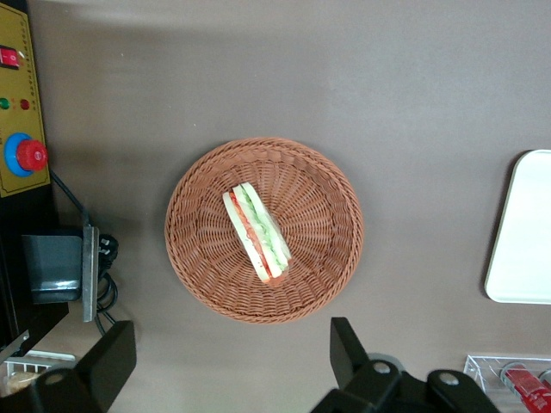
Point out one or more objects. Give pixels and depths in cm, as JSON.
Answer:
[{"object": "sandwich", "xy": [257, 234], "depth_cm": 45.0}, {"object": "basket", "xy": [198, 258], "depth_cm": 53.7}]

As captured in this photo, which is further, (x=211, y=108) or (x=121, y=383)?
(x=211, y=108)

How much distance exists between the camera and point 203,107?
1.627 feet

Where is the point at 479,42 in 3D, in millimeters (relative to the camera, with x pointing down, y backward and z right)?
(-242, -477, 291)

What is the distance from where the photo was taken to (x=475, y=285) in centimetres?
58.4

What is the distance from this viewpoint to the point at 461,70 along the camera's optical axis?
0.487m

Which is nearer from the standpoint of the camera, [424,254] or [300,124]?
[300,124]

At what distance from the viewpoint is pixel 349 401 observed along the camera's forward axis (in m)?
0.083

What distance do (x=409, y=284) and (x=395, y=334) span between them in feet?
0.337

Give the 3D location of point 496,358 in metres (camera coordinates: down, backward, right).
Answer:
(0.278, -0.625, 0.411)

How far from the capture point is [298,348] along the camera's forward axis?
615 mm

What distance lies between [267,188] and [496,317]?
0.479 metres

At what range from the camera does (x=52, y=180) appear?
521 mm

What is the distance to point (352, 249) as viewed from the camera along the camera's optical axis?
499mm

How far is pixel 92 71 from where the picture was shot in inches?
18.94

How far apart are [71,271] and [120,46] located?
34.1 cm

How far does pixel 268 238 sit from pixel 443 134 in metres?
0.316

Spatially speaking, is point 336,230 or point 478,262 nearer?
point 336,230
